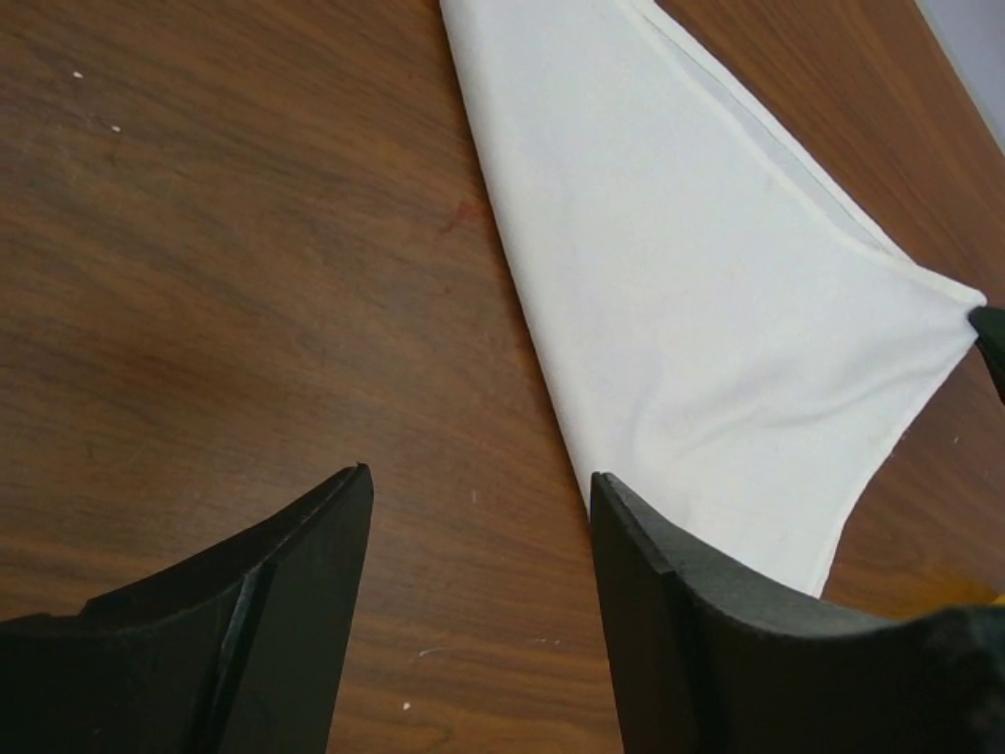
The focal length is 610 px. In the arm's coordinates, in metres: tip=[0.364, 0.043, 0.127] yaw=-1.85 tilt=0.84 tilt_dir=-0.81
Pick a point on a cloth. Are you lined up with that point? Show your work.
Cloth: pixel (741, 344)
Where the gripper would land, going straight down: (345, 406)
Error right in the image ≈ 0.236 m
Error up in the image ≈ 0.018 m
Image right, in the arm's axes = (cos(yaw), sin(yaw)) = (cos(-1.85), sin(-1.85)) = (-0.276, -0.961)
Image up, in the arm's axes = (-sin(yaw), cos(yaw)) = (0.961, -0.276)
Move = error right * image right + error up * image up = 0.236 * (-0.276, -0.961) + 0.018 * (0.961, -0.276) = (-0.048, -0.232) m
New position = tip + move = (0.364, 0.043) + (-0.048, -0.232) = (0.316, -0.189) m
Length of the move = sqrt((-0.048)^2 + (-0.232)^2) = 0.237 m
Lined up (within 0.02 m)? 0.237 >= 0.02, so no
